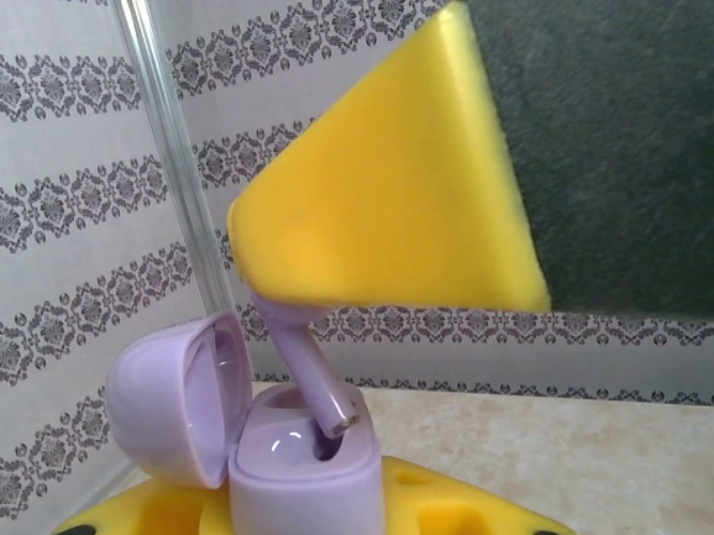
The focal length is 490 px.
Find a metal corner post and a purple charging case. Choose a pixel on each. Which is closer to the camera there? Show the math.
Metal corner post: pixel (177, 148), depth ≈ 73.2 cm
Purple charging case: pixel (294, 494), depth ≈ 6.5 cm
Comparison: 6.5 < 73.2
Answer: purple charging case
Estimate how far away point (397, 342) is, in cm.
72.8
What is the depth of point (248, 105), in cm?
67.6
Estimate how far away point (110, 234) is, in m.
0.66
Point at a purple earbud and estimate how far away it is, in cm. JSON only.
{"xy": [304, 371], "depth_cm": 7.6}
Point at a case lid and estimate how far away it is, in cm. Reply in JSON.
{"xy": [177, 395], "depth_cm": 7.0}
